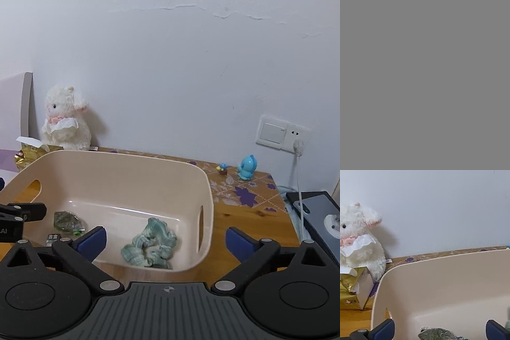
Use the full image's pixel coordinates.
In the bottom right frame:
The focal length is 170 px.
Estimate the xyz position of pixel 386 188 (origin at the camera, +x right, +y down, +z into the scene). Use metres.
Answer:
(-0.114, -0.196, 0.467)

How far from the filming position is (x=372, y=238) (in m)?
0.44

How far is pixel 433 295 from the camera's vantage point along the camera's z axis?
0.30m

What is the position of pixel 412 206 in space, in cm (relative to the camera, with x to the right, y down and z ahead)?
(-3.9, -14.5, 49.8)

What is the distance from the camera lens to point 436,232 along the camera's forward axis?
1.764 feet

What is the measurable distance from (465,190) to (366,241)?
0.32 metres

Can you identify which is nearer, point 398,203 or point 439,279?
point 439,279

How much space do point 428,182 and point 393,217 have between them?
5.71 inches

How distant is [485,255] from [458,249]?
0.28 metres

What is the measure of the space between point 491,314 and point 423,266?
15.7cm

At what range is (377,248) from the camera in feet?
1.52

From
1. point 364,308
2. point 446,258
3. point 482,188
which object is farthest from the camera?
point 482,188

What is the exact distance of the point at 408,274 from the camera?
0.915 ft

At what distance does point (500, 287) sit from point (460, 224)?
274 millimetres

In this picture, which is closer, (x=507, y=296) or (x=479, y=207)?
(x=507, y=296)

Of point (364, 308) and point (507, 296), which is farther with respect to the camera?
point (364, 308)

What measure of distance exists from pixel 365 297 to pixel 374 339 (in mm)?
302

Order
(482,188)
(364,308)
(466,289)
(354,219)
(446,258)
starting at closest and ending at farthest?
(446,258) → (466,289) → (364,308) → (354,219) → (482,188)

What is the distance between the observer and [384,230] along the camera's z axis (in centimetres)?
52.3

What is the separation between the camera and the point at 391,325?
12.5 centimetres

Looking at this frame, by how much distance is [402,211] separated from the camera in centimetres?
50.3

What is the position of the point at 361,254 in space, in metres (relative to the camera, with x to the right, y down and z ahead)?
(-0.158, -0.005, 0.409)

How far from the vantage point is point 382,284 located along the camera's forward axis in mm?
238
